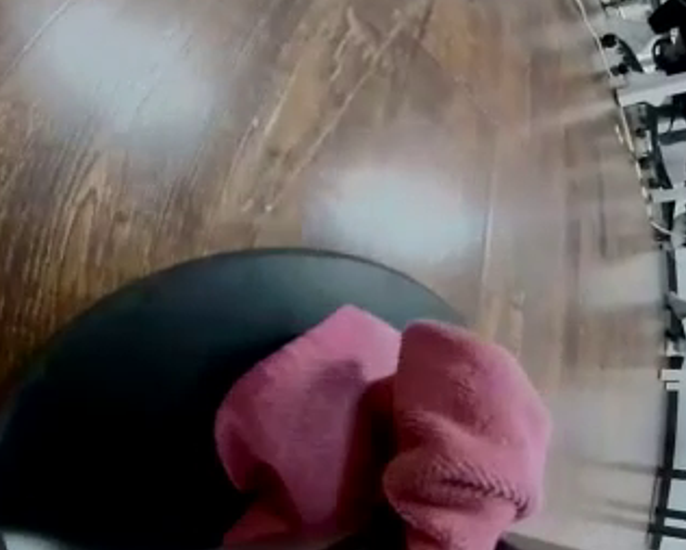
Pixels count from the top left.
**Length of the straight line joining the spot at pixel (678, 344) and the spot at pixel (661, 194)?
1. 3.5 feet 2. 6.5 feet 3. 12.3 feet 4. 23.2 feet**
1

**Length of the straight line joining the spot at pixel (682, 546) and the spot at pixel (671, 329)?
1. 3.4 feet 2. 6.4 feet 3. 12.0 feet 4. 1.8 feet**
2

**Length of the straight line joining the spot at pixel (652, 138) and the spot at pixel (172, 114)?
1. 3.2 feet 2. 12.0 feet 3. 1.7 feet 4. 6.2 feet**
4

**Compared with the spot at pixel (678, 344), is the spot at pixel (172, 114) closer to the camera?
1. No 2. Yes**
2

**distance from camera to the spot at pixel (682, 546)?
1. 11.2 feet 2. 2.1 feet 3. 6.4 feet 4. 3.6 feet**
4

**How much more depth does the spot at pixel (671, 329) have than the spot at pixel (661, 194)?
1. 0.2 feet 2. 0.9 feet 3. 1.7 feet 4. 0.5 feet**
2

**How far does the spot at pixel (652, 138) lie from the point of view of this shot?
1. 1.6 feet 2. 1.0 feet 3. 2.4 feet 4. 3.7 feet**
4

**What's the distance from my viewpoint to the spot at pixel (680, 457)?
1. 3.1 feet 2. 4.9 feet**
2

